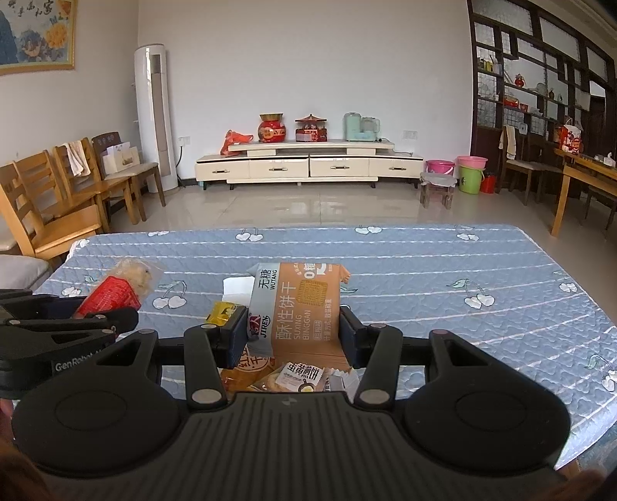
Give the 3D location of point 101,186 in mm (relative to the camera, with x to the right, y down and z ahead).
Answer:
(-1328, -423, 1583)

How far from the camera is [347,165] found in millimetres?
2552

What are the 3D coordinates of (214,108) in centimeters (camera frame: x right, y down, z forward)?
(-79.5, -132.4, 240.5)

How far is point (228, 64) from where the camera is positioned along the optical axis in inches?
86.62

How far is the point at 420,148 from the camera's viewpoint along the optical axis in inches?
104.51

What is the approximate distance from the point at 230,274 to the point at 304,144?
2.12 m

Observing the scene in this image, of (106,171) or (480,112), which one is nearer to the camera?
(106,171)

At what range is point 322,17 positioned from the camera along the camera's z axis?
2.00 metres

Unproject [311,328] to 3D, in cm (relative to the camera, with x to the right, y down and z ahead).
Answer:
(0.6, 3.3, 11.7)

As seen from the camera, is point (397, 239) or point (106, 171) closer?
point (397, 239)

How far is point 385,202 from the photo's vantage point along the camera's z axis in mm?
2360

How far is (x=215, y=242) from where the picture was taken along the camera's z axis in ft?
2.26

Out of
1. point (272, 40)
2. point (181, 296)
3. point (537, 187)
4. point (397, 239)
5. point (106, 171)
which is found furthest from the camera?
point (537, 187)

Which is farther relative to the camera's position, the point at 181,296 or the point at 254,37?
the point at 254,37

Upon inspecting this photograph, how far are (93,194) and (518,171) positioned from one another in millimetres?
4049

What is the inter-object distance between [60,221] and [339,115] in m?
2.41

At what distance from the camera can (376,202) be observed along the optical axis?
2341 millimetres

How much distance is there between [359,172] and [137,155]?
1975 millimetres

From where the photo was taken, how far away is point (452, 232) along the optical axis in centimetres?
71.6

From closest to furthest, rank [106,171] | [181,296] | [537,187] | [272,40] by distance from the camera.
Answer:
[181,296] → [106,171] → [272,40] → [537,187]

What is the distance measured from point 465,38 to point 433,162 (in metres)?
1.50

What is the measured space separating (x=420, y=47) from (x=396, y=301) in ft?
9.29

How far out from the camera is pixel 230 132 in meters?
2.52
